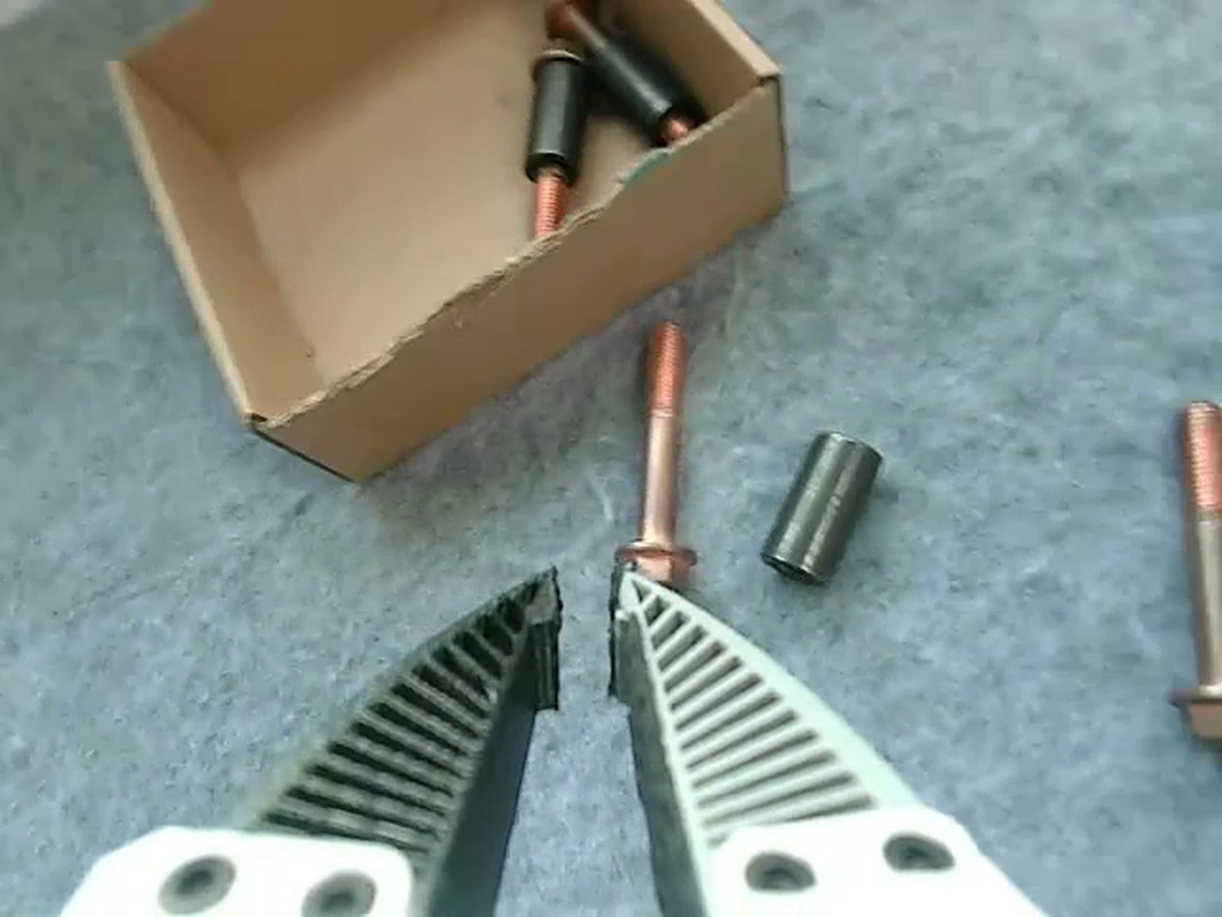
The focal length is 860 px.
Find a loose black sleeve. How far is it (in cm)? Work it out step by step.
Position in the image: (821, 505)
Endpoints: (790, 576), (855, 439)
Apparent size = √((855 − 790)² + (576 − 439)²) = 152 px
Real size ≈ 3.5 cm
Distance = focal length × real size / apparent size = 860 × 3.5 / 152 = 19.8 cm
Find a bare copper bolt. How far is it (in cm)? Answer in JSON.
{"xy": [663, 440], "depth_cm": 22.0}
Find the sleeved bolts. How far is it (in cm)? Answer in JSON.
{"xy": [558, 119], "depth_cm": 25.3}
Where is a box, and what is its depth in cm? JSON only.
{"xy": [461, 251], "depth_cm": 26.7}
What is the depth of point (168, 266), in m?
0.304
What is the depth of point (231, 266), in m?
0.251
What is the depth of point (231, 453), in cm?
26.9
